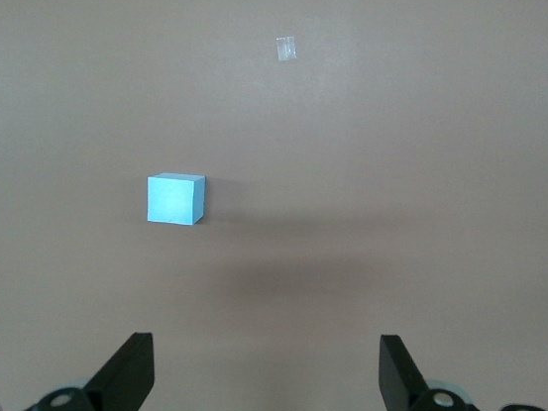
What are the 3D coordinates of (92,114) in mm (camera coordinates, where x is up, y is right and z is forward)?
(128, -255, 547)

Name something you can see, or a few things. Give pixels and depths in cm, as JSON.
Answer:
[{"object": "blue block", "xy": [176, 200], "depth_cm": 51.0}]

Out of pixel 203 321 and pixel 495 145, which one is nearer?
pixel 495 145

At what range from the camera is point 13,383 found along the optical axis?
64.9 centimetres

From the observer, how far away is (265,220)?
0.563 metres

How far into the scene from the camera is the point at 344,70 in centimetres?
51.2

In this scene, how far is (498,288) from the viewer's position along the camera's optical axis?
0.562 metres

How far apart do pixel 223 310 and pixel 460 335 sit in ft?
1.206

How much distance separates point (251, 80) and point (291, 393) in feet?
1.600

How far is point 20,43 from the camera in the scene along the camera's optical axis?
53.2 cm

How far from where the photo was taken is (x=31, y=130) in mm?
558

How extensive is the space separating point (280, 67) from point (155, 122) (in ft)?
0.628

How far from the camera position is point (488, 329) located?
0.576 m

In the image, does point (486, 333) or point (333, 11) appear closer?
point (333, 11)

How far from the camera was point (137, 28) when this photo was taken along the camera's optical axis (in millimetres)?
518

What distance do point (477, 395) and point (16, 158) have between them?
0.790 metres

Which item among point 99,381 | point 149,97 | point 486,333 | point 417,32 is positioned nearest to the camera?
point 99,381

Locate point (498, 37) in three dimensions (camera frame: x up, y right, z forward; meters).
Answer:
(0.224, 0.300, 0.489)
